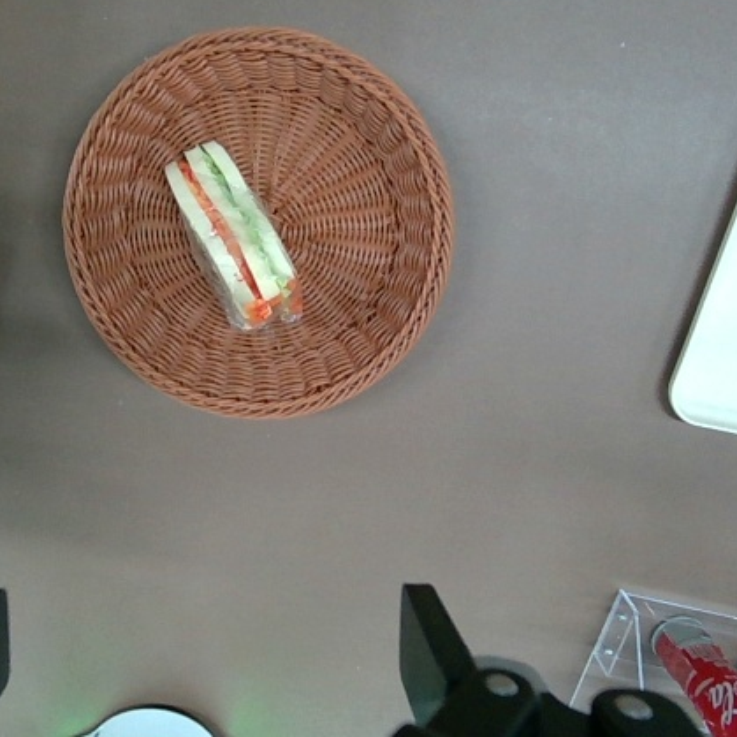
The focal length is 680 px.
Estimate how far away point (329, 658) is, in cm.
67.0
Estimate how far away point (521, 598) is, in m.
0.649
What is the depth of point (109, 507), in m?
0.633
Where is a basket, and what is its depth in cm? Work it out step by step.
Position in the image: (336, 152)
Edge pixels: (64, 222), (451, 222)
Size in pixels = 451 - 64 = 387 px
Real size ≈ 29.2 cm
Depth = focal length * real size / size in pixels = 680 * 29.2 / 387 = 51.3 cm
